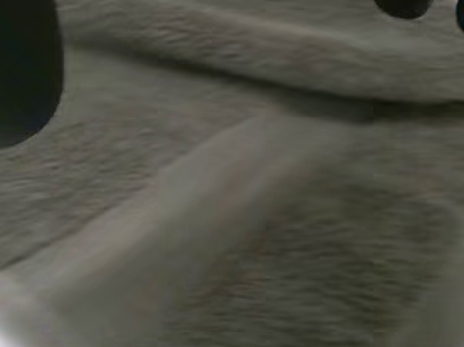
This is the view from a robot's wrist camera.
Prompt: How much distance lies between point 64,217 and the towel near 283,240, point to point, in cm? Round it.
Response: 7 centimetres.

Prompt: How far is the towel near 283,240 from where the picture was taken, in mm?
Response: 220 millimetres.

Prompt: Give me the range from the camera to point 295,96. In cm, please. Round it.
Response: 28 centimetres.

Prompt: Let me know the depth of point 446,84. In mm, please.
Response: 285 millimetres.

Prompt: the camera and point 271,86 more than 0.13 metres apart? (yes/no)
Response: Yes.

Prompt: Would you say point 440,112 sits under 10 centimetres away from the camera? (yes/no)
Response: No.

